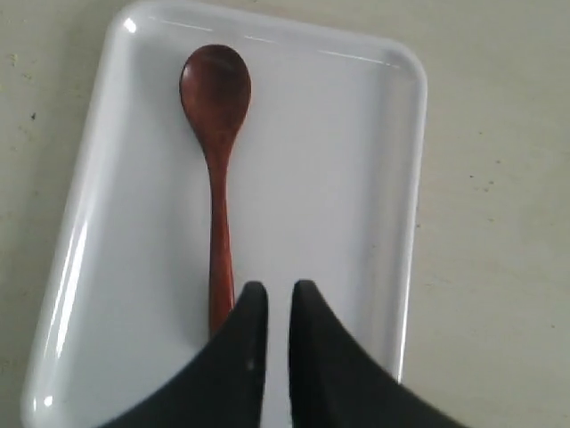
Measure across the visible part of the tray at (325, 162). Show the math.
Real span ≈ 20.2 cm
Opposite edges: (66, 210), (411, 242)
Apparent span = sqrt((411 - 66)^2 + (242 - 210)^2) = 346 px
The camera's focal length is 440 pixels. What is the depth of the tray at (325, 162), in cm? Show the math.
Depth = focal length * real span / apparent span = 440 * 20.2 / 346 = 25.7 cm
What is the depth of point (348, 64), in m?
0.286
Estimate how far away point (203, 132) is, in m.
0.258
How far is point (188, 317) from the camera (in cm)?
25.0
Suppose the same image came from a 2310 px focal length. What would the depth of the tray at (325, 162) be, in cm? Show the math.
Depth = focal length * real span / apparent span = 2310 * 20.2 / 346 = 134.9 cm
